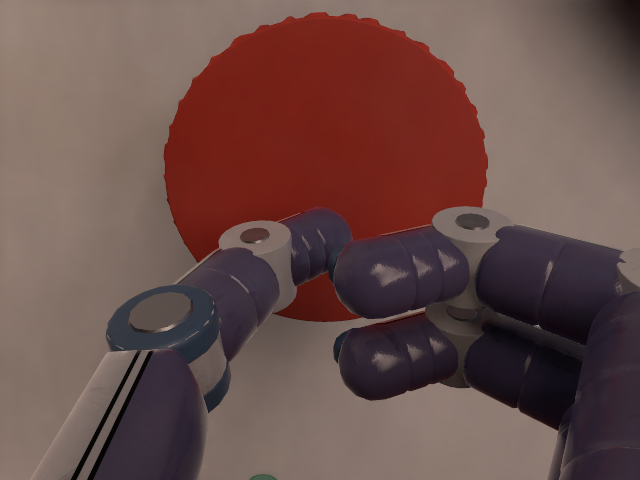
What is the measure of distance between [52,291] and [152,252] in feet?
0.247

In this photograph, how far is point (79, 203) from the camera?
253mm

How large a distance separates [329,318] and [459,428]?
21.4cm

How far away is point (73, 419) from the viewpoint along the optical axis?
0.063 meters

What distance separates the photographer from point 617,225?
259 mm

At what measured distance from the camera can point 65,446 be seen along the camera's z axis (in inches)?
2.31

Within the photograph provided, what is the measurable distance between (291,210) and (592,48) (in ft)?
0.573

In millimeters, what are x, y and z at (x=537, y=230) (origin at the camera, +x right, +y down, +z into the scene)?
(42, -2, 85)

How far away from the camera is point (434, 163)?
0.519 feet

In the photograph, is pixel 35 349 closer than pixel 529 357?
No

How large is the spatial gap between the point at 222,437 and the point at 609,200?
12.47 inches

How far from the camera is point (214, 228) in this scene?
170mm

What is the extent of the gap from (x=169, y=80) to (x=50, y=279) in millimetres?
153

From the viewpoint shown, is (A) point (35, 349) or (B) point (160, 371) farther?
(A) point (35, 349)

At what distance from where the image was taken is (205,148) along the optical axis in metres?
0.156

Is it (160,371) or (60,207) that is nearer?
(160,371)

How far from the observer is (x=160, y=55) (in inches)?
8.53

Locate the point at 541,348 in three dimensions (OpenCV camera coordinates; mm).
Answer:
(45, 22, 88)

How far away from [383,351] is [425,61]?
99mm

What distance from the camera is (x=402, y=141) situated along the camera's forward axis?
0.507 feet

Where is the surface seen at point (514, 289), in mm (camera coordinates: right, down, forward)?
(35, 9, 79)

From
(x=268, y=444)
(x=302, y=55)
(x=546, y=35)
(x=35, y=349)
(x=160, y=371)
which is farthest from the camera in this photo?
(x=268, y=444)

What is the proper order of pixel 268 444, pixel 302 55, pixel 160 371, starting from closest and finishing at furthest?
pixel 160 371 < pixel 302 55 < pixel 268 444
